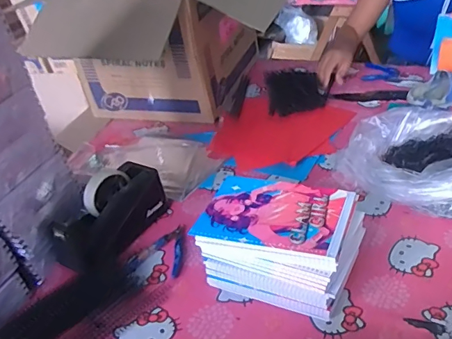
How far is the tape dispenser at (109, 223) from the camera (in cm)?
74.6
